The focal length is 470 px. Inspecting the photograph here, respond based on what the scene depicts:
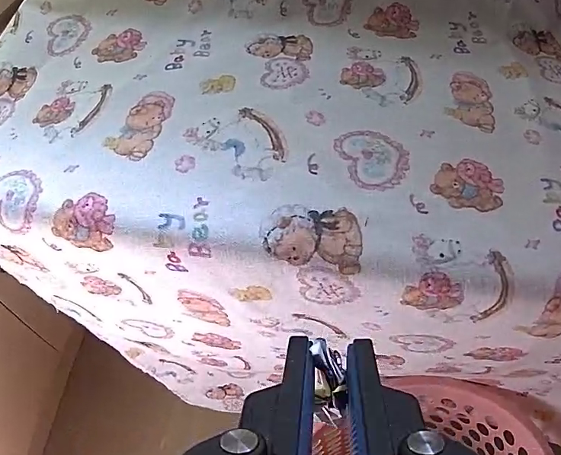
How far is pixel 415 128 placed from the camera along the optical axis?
21.4 centimetres

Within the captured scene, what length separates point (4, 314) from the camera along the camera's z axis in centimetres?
41.5

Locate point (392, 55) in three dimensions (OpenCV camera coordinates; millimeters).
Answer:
(62, -99, 250)

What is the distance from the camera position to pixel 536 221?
0.589 feet

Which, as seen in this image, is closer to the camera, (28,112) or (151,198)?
(151,198)

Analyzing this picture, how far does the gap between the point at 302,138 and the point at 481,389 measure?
0.872ft

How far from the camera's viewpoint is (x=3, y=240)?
0.212 m

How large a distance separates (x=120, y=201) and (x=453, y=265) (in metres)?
0.138

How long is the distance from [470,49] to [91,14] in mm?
245

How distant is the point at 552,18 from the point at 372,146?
183 mm

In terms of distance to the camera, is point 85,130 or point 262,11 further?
point 262,11

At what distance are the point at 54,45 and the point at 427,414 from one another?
42.4 cm

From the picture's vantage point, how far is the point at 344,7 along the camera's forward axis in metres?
0.270

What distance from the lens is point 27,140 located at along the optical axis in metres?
0.220

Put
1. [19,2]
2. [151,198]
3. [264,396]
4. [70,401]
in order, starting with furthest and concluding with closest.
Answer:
[70,401] → [19,2] → [151,198] → [264,396]

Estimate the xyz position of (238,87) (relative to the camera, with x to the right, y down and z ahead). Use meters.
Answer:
(-0.022, -0.072, 0.235)

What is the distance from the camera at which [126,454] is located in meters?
0.515

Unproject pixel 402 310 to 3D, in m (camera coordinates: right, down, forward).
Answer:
(0.050, 0.035, 0.188)

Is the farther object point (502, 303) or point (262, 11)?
point (262, 11)

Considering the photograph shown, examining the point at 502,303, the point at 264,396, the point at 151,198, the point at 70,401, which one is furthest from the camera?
the point at 70,401

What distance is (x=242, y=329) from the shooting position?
0.829 ft

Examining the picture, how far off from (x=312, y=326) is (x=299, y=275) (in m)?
0.056

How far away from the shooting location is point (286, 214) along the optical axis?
18.6cm
